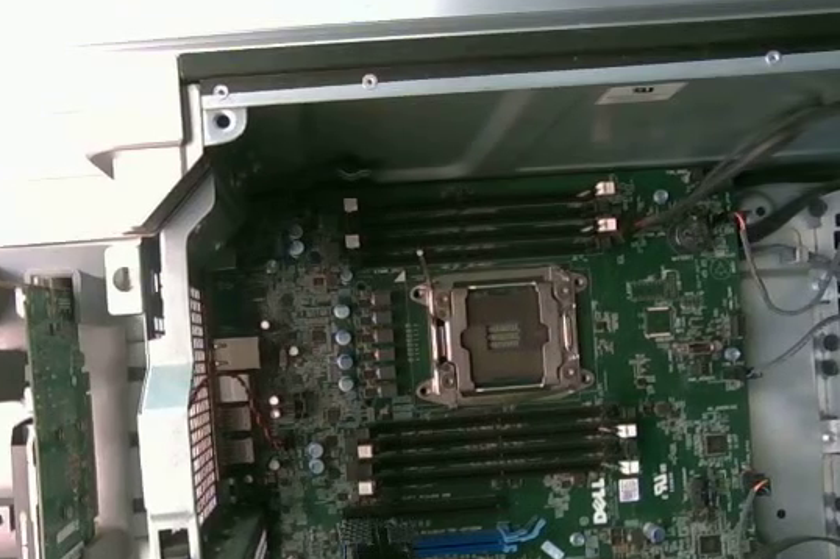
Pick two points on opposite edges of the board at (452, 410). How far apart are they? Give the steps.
Physical span: about 27.6 cm
Endpoints: (270, 421), (746, 393)
Apparent span = sqrt((746 - 270)^2 + (421 - 393)^2) = 477 px
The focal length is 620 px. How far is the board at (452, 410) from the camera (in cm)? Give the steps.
Distance from the camera = focal length * physical span / apparent span = 620 * 27.6 / 477 = 35.9 cm
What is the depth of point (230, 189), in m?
0.263
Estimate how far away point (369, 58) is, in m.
0.204
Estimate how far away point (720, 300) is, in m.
0.355
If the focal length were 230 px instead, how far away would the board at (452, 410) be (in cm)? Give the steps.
Distance from the camera = focal length * physical span / apparent span = 230 * 27.6 / 477 = 13.3 cm
